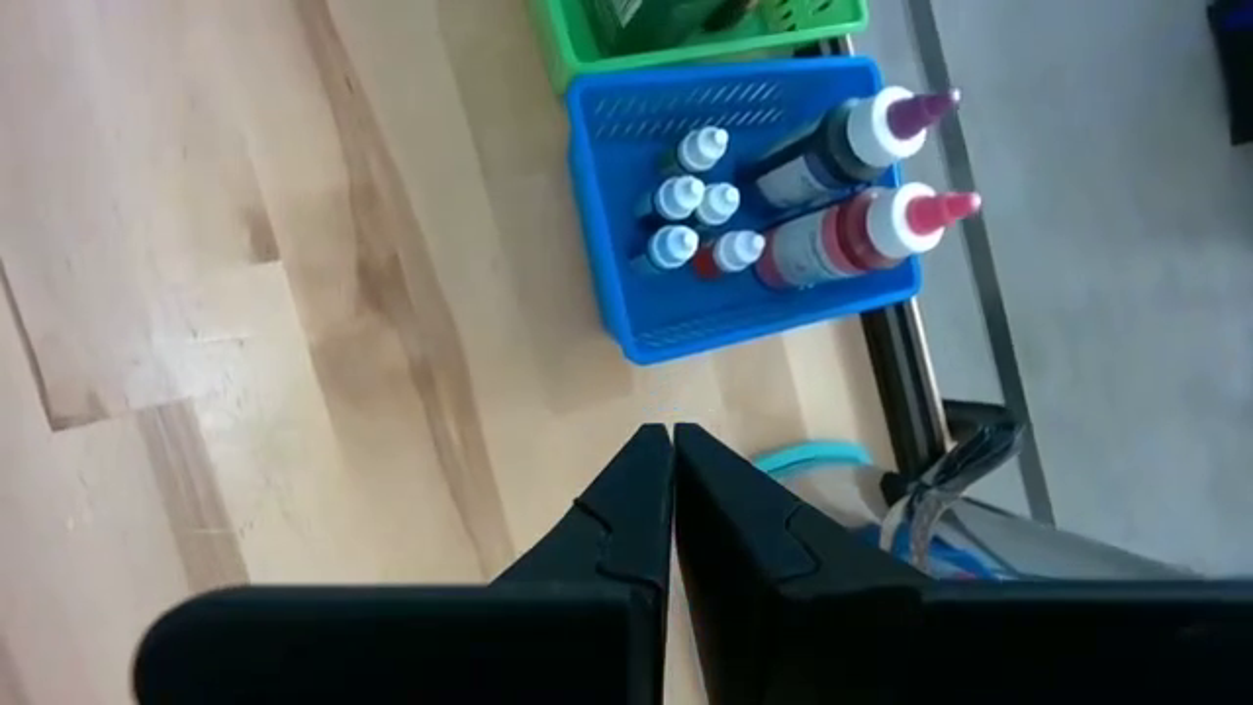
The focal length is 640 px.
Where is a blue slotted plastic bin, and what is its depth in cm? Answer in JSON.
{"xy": [672, 314], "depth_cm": 31.2}
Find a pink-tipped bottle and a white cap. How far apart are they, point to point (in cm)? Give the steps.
Pink-tipped bottle: pixel (850, 241), depth ~ 26.1 cm
White cap: pixel (701, 147), depth ~ 27.5 cm
Offset across the image ~ 7.3 cm
Depth offset = 27.5 - 26.1 = 1.4 cm
Straight-line distance = sqrt(offset across the image**2 + depth offset**2) = sqrt(7.3**2 + 1.4**2) = 7.4 cm
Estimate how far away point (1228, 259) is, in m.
1.93
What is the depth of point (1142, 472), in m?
1.76
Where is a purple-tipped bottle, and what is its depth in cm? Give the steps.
Location: (868, 136)
Edge pixels: (833, 110), (878, 179)
Apparent span = sqrt((878 - 833)**2 + (179 - 110)**2) = 82 px
True span ~ 3.3 cm
Depth = focal length * true span / apparent span = 640 * 3.3 / 82 = 25.8 cm
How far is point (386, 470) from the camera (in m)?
0.27
